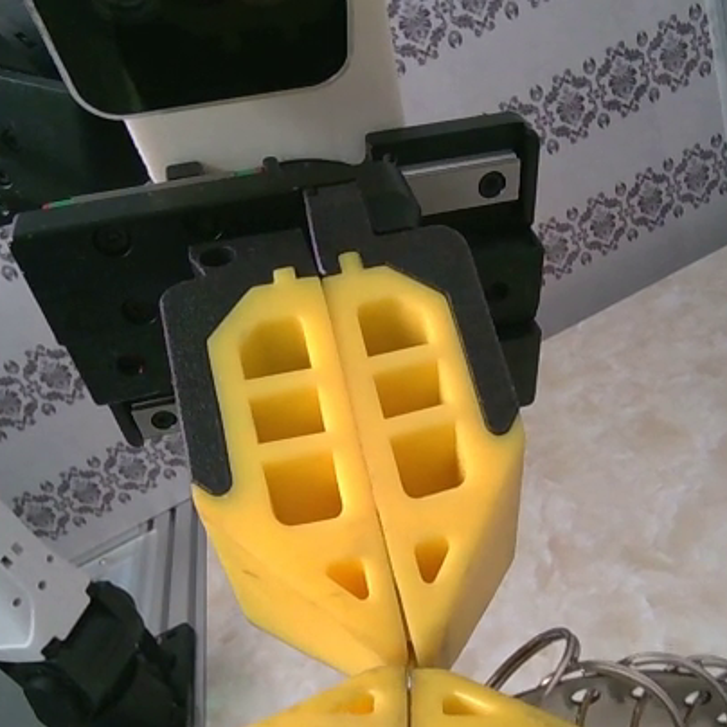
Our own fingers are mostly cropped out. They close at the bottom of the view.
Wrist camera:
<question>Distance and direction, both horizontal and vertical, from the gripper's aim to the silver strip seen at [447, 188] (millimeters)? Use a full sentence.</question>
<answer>The horizontal and vertical correction to target the silver strip seen at [447, 188] is 8 millimeters right and 55 millimeters up.</answer>
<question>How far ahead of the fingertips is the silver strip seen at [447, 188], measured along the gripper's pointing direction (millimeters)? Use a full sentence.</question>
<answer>The forward offset of the silver strip seen at [447, 188] from the gripper's fingertips along the approach axis is 87 millimeters.</answer>
